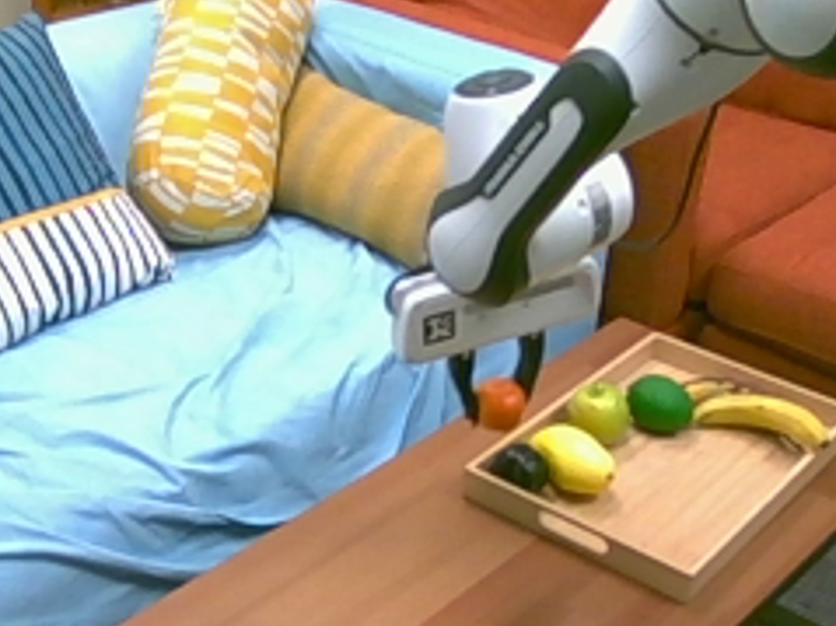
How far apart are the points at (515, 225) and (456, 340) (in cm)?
25.3
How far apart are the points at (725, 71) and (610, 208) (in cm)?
20.4
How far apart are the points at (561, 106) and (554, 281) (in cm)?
32.6
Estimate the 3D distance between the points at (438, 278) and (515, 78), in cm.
19.1
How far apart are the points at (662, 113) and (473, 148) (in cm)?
23.5
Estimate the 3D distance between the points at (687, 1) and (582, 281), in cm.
40.5
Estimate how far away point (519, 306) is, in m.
1.288
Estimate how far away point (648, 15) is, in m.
0.922
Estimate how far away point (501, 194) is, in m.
1.041
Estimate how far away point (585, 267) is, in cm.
127.7
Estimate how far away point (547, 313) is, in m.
1.304
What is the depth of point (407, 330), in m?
1.264
